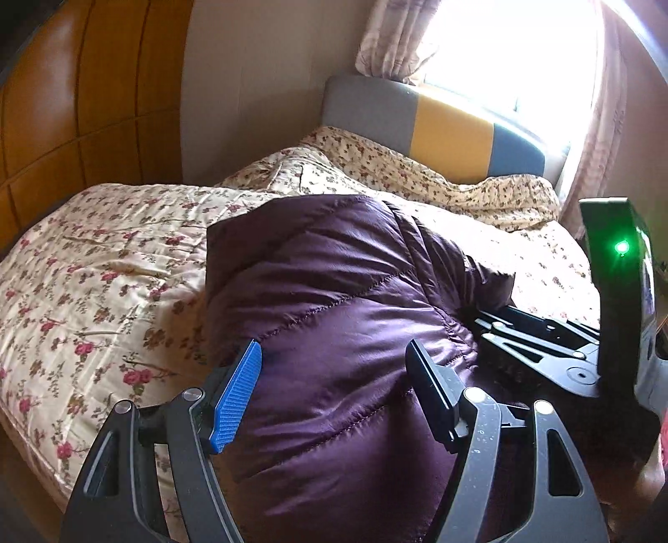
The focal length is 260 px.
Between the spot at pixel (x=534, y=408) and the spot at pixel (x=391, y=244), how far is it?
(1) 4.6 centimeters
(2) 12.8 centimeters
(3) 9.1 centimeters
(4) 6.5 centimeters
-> (2)
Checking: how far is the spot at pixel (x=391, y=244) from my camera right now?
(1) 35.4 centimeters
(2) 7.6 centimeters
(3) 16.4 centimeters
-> (3)
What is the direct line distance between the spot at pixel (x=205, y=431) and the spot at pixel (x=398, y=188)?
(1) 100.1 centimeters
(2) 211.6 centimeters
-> (1)
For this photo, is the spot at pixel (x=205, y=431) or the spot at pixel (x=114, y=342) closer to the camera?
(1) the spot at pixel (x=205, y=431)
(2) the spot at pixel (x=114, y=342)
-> (1)
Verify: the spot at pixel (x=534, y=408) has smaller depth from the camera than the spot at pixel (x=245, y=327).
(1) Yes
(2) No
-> (1)
